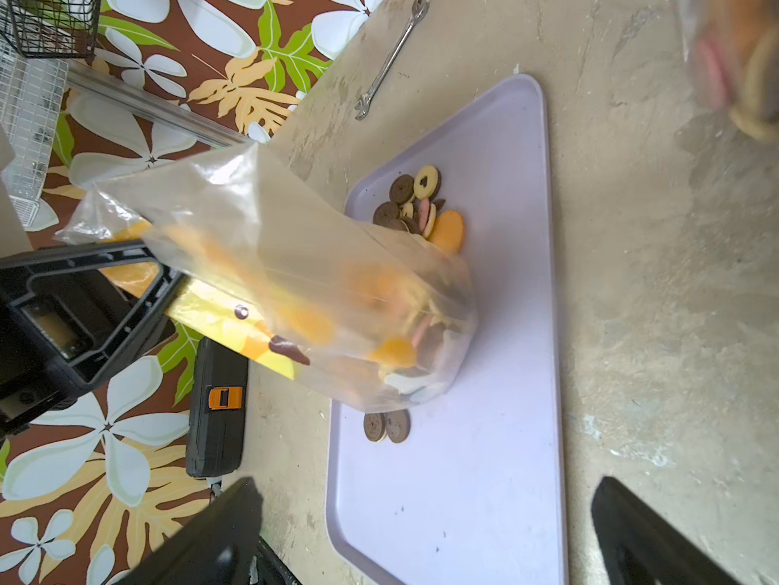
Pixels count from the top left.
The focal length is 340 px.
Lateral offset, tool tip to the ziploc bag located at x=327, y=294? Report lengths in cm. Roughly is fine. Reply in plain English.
To line the gripper up with the ziploc bag located at x=327, y=294, it needs to move 5 centimeters to the left.
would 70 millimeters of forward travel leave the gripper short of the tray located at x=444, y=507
Yep
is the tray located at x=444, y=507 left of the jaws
Nope
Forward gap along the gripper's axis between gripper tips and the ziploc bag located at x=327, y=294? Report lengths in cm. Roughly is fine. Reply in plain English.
Along where the gripper points, the separation between its tips and the ziploc bag located at x=327, y=294 is 9 centimeters.
